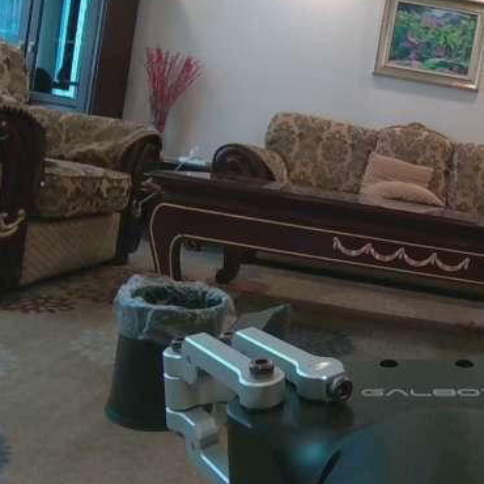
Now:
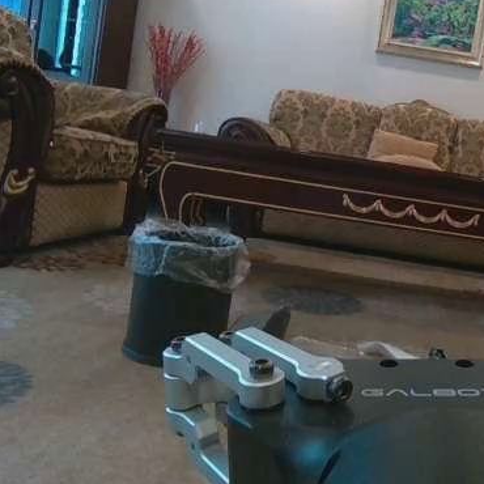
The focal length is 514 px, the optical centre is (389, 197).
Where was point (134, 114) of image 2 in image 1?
[127, 146]
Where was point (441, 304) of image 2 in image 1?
[432, 341]
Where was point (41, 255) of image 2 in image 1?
[31, 294]
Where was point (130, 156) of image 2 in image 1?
[123, 189]
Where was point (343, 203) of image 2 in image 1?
[333, 246]
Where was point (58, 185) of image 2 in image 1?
[49, 222]
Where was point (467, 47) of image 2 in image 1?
[464, 70]
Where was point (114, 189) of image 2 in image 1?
[107, 221]
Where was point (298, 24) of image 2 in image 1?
[296, 46]
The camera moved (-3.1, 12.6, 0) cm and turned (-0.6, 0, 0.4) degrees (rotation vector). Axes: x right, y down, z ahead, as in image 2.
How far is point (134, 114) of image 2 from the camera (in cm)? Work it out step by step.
Same point in image 1: (127, 146)
Lens distortion: small
With the camera's turn undone = (127, 146) rotated by (0.6, 0, -0.4) degrees = (126, 142)
Shift in y = 142 − 114 = 28 px
Pixels from centre = 142 − 197 = -55 px
Depth = (focal length × move down − pixels from centre × move ahead) ÷ shift = (514 × 12.6 − (-55) × 0) ÷ 28 = (6476.4 − 0) ÷ 28 = 6476.4 ÷ 28 = 231.3 cm
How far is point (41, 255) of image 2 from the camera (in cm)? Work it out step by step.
Same point in image 1: (31, 294)
Lens distortion: too large to triangulate
Depth ≈ 181.0 cm
